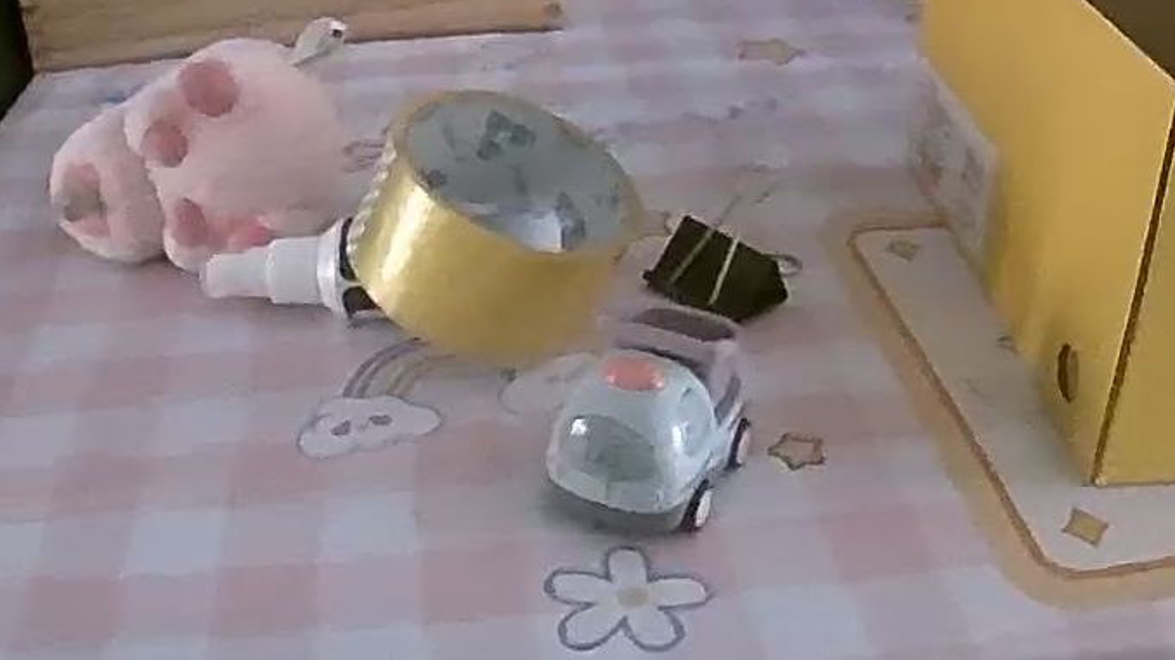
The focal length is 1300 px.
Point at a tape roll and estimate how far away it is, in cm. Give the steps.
Location: (498, 246)
Edges: (378, 179), (623, 285)
Apparent size = √((623 - 378)² + (285 - 179)²) = 267 px
Physical size ≈ 7.9 cm
Depth = focal length × physical size / apparent size = 1300 × 7.9 / 267 = 38.5 cm
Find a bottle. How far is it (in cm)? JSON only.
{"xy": [278, 278], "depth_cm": 41.8}
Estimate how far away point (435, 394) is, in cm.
39.1
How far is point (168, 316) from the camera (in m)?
0.438
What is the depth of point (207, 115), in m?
0.421
